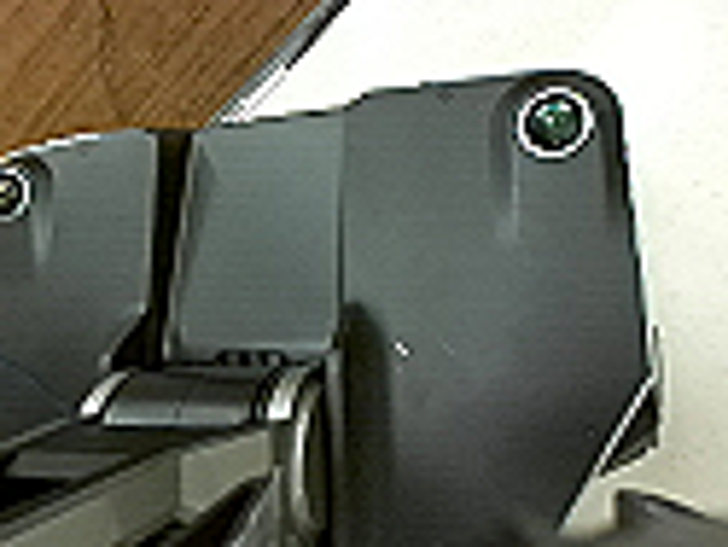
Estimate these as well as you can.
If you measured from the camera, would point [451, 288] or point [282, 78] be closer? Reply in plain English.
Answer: Point [451, 288] is in front.
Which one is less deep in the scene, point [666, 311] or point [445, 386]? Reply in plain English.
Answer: I'd say point [445, 386].
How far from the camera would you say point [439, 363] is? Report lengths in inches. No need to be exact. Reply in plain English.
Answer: Looks like 15 inches.
